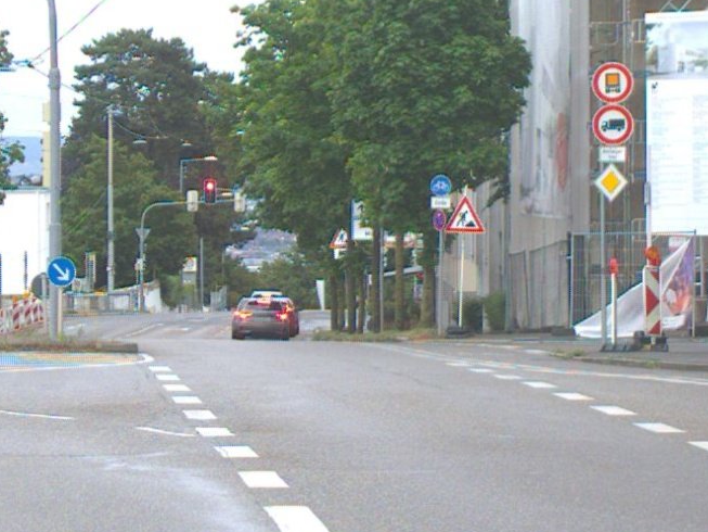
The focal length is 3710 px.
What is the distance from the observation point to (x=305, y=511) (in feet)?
67.5

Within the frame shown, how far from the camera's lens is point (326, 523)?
1969cm

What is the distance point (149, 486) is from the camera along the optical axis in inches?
879

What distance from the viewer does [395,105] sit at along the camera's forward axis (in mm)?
77758

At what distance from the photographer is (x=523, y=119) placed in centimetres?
7761

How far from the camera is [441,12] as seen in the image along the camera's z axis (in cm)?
7684

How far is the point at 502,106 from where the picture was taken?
250 feet

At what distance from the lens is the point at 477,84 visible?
7624cm
